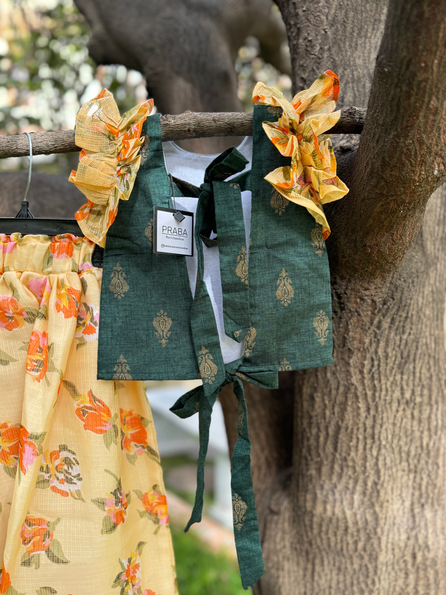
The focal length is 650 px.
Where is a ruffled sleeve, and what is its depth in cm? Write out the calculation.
Position in the image: (305, 145)
Opposite edges: (299, 93), (324, 238)
Apparent span = sqrt((324 - 299)**2 + (238 - 93)**2) = 147 px
Actual span ~ 18.3 cm
Depth = focal length * actual span / apparent span = 650 * 18.3 / 147 = 80.9 cm
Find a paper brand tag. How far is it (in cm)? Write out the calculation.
Position in the image: (173, 232)
Opposite edges: (159, 206), (185, 256)
Apparent span = sqrt((185 - 159)**2 + (256 - 206)**2) = 56 px
Actual span ~ 7.1 cm
Depth = focal length * actual span / apparent span = 650 * 7.1 / 56 = 82.4 cm
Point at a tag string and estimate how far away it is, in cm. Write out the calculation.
Position in the image: (171, 192)
Opposite edges: (170, 174), (175, 212)
Apparent span = sqrt((175 - 170)**2 + (212 - 174)**2) = 38 px
Actual span ~ 5.0 cm
Depth = focal length * actual span / apparent span = 650 * 5.0 / 38 = 85.5 cm
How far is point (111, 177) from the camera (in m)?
0.80
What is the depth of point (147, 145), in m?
0.83
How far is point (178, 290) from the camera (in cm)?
84.2
